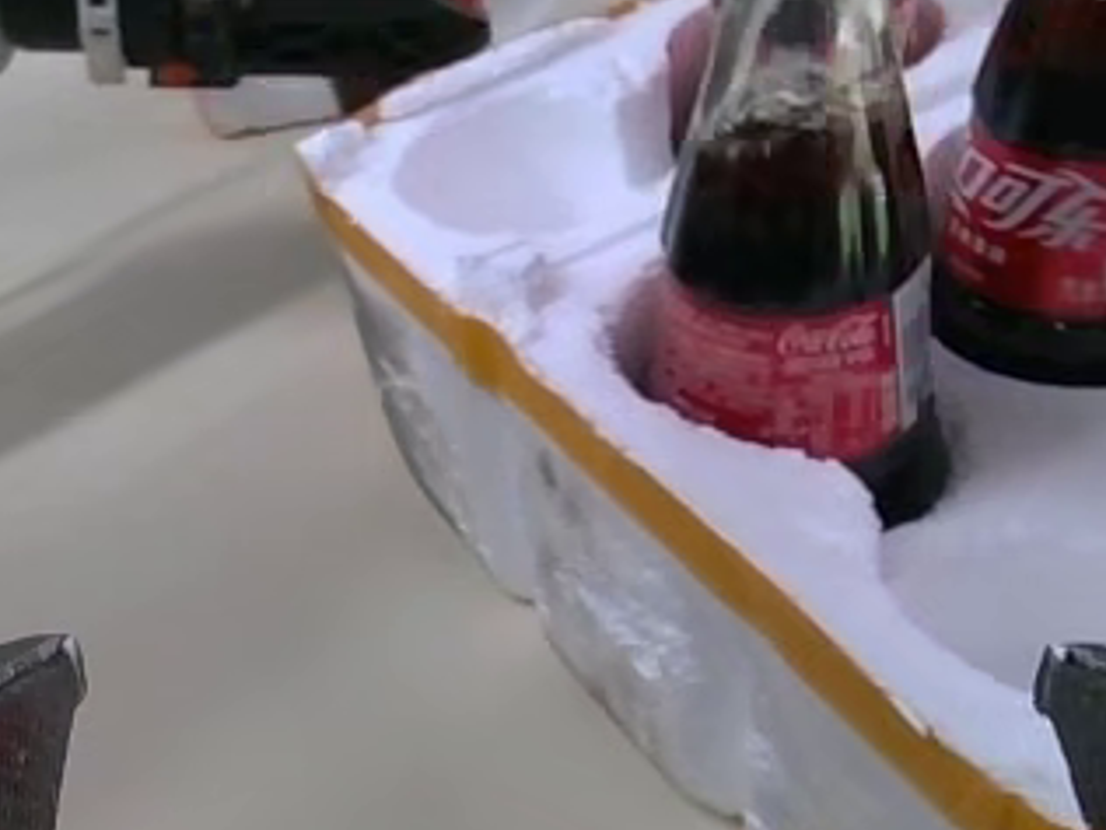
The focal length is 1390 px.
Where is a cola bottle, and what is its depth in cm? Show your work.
Location: (792, 292)
Edges: (672, 191), (923, 172)
Apparent span = sqrt((923 - 672)**2 + (191 - 172)**2) = 252 px
Real span ~ 4.2 cm
Distance = focal length * real span / apparent span = 1390 * 4.2 / 252 = 23.2 cm
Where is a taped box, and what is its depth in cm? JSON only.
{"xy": [824, 674], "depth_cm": 21.2}
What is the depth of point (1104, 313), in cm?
27.0
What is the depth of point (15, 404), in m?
0.47
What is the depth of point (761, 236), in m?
0.23
